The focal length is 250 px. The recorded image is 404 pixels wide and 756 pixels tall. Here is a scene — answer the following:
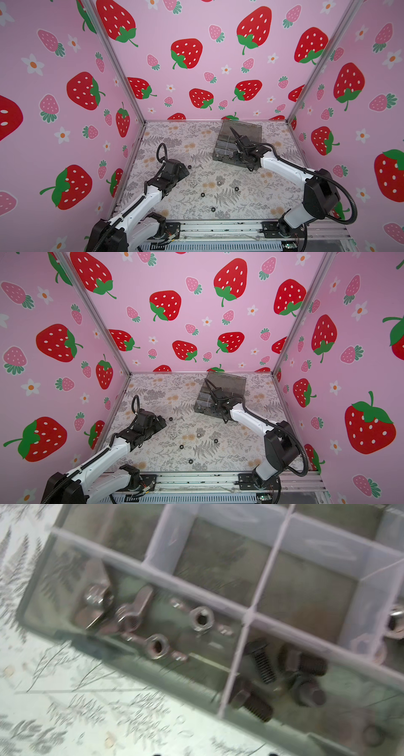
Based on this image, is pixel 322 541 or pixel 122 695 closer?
pixel 322 541

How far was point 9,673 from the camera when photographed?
233 millimetres

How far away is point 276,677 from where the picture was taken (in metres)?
0.199

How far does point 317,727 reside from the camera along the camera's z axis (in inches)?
7.71

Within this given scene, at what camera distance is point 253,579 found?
0.210 meters

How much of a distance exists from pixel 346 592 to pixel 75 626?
0.229m

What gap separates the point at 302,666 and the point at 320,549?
3.12 inches

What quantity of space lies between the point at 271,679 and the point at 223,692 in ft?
0.138

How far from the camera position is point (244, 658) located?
201mm

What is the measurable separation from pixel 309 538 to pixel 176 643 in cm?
12.6

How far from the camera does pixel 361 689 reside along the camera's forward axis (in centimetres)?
19.3

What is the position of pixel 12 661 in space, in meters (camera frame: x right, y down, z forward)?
(-0.168, 0.027, 0.234)

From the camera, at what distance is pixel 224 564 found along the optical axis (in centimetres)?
21.4

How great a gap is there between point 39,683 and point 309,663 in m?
0.227

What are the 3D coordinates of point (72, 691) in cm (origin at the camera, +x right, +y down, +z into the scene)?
(-11.0, 4.9, 22.4)

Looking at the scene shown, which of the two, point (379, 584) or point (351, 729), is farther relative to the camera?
point (351, 729)

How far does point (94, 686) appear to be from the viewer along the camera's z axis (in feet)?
0.730

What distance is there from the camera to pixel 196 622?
0.198m

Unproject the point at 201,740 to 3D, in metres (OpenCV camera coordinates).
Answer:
(0.000, 0.084, 0.207)

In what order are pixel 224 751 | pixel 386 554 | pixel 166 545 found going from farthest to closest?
pixel 224 751, pixel 166 545, pixel 386 554

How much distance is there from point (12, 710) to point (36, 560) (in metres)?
0.127

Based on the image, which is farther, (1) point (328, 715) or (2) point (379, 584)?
(1) point (328, 715)

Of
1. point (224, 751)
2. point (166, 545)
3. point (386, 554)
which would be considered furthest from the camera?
point (224, 751)
